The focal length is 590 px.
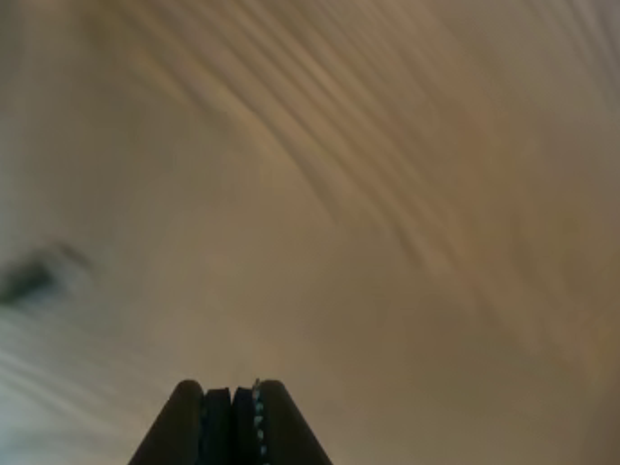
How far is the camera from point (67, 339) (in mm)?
295

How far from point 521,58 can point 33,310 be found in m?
0.352

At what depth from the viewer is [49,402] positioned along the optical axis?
298mm

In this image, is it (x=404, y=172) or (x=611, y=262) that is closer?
(x=404, y=172)

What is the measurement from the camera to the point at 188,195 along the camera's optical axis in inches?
12.27

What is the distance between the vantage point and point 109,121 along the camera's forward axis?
280mm

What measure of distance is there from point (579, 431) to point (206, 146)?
441 mm

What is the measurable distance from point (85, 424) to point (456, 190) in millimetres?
278

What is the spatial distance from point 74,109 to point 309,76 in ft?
0.437

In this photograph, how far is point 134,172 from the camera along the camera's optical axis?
0.293m

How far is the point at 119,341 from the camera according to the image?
310 mm

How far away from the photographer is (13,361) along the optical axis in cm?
28.3

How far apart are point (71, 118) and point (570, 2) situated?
0.353 m

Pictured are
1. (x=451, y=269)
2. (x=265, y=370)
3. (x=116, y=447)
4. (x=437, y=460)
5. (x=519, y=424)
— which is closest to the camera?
(x=116, y=447)

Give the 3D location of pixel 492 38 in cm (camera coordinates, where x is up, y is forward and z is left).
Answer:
(12.8, 39.9, -11.9)

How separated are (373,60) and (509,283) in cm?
20.9

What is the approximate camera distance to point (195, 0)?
28.9 cm

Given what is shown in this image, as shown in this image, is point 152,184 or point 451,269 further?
point 451,269

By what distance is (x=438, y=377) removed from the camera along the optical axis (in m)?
0.448

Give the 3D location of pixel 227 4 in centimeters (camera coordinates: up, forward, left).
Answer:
(11.9, 29.9, 4.3)

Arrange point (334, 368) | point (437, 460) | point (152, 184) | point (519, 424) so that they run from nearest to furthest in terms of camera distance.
1. point (152, 184)
2. point (334, 368)
3. point (437, 460)
4. point (519, 424)

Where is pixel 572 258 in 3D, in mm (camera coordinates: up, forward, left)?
(-20, 497, -206)
